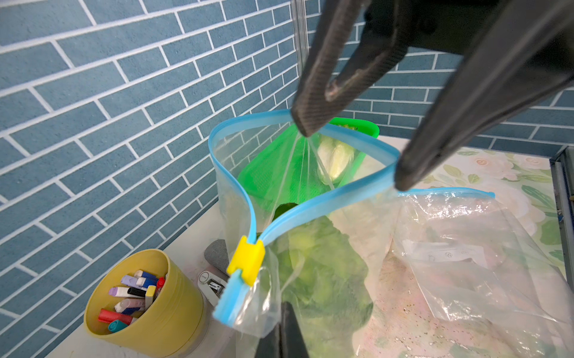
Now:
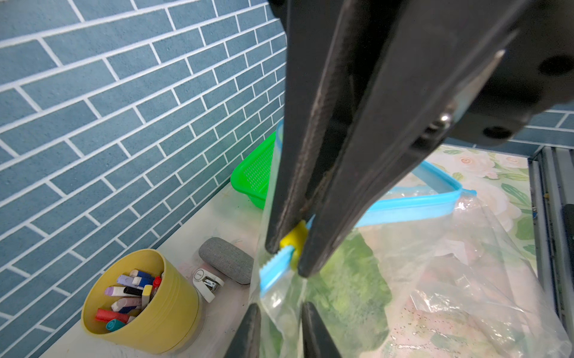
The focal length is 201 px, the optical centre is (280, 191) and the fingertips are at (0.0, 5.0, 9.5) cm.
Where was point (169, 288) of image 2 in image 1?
[172, 290]
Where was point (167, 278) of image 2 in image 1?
[171, 279]
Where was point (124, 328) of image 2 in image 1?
[126, 330]
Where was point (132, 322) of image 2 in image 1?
[134, 324]
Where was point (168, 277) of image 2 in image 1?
[172, 278]
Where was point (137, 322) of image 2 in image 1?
[139, 324]
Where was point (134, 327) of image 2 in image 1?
[136, 329]
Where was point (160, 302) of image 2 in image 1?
[163, 304]
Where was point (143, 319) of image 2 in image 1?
[146, 321]
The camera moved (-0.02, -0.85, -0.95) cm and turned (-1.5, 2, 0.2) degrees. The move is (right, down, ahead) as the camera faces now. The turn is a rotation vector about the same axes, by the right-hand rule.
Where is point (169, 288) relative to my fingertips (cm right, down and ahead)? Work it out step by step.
Same point in image 1: (172, 290)
Lens distortion: small
Corrected for the turn = (172, 290) rotated by (1.5, -2, -0.2) degrees = (165, 286)
Disparity in x = 165 - 169 = -4 px, too small to triangulate
Estimated depth ~ 29.1 cm
Right of the camera ~ -16.1 cm
Down from the camera ~ 13.1 cm
Offset = (right, down, depth) - fingertips = (-16.1, 13.1, 29.1) - (0.0, 5.0, 9.5) = (-16.1, 8.1, 19.6) cm
If I closed now, would that point be between the fingertips? no
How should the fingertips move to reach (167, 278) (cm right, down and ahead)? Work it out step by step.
Same point in image 1: (171, 279)
Lens distortion: small
Corrected for the turn = (171, 279) rotated by (1.5, -2, -0.2) degrees = (163, 275)
Disparity in x = 163 - 167 = -4 px, too small to triangulate
Estimated depth ~ 29.1 cm
Right of the camera ~ -16.3 cm
Down from the camera ~ 11.7 cm
Offset = (right, down, depth) - fingertips = (-16.3, 11.7, 29.1) - (0.0, 5.0, 9.5) = (-16.3, 6.7, 19.6) cm
If I closed now, would that point be between the fingertips? no
